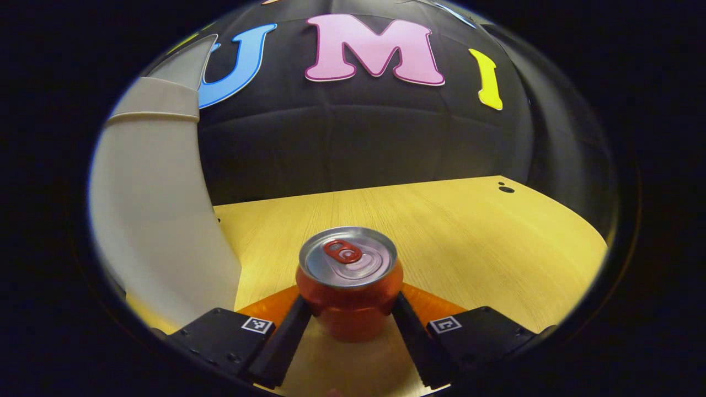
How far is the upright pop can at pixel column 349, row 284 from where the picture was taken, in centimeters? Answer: 8.4 cm
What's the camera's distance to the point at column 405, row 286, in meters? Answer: 0.124 m
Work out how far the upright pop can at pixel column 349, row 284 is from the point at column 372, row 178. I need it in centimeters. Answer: 42.7 cm
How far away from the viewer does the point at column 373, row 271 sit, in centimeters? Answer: 9.0 cm
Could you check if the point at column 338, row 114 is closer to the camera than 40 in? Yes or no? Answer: yes
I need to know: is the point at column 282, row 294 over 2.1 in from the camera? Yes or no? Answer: yes
